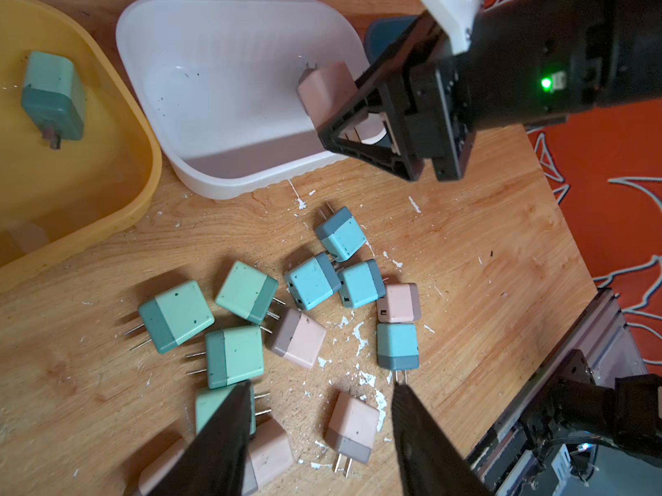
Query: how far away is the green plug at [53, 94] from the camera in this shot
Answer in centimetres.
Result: 19.2
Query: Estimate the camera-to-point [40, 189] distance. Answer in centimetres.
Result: 20.9
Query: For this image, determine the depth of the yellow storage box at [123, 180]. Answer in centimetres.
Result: 23.7
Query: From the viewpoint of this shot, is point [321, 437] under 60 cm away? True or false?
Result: true
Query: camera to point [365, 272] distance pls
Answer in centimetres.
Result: 30.9
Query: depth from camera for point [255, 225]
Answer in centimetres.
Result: 28.9
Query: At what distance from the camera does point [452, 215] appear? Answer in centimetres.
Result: 43.6
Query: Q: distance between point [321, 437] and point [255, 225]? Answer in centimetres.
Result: 21.0
